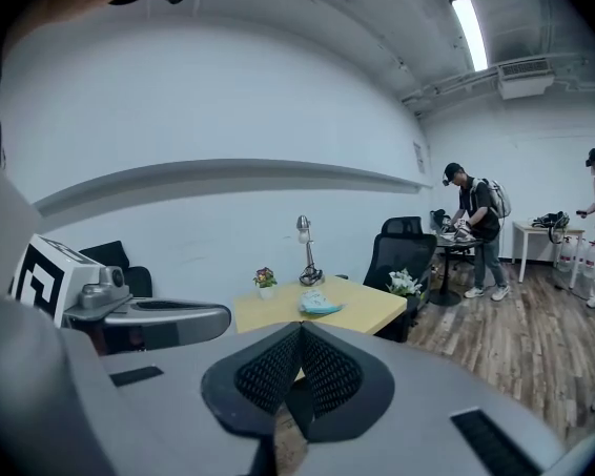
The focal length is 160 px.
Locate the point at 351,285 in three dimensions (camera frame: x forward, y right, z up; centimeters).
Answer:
(77.7, 28.2, -24.6)

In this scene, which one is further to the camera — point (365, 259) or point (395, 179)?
point (395, 179)

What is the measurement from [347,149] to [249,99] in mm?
875

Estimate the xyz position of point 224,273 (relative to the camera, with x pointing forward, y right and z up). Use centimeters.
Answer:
(92.5, -45.6, -22.0)

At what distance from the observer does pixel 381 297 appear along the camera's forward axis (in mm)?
587

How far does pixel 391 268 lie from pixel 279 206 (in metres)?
0.95

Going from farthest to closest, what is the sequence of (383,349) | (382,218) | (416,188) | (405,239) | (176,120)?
1. (416,188)
2. (382,218)
3. (405,239)
4. (176,120)
5. (383,349)

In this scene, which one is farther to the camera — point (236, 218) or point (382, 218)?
point (382, 218)

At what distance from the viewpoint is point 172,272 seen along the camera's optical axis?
2.533ft

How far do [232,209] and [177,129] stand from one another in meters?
0.56

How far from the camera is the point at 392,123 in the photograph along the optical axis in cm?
178.3

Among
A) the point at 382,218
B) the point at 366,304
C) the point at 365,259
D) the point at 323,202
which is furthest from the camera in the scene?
the point at 382,218

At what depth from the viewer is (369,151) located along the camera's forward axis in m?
1.43

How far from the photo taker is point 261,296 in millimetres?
787

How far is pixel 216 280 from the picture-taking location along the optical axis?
89.8cm

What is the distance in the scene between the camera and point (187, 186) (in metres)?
0.81

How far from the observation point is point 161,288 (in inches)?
28.71

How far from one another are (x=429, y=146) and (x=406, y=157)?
1.46 metres

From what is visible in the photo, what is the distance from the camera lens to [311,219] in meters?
1.26

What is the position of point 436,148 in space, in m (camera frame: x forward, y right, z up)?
(2.355, 2.833, 1.871)

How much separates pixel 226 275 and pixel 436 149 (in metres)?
4.13

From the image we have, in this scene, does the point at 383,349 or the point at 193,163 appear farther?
the point at 193,163

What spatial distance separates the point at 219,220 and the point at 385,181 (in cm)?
195.1
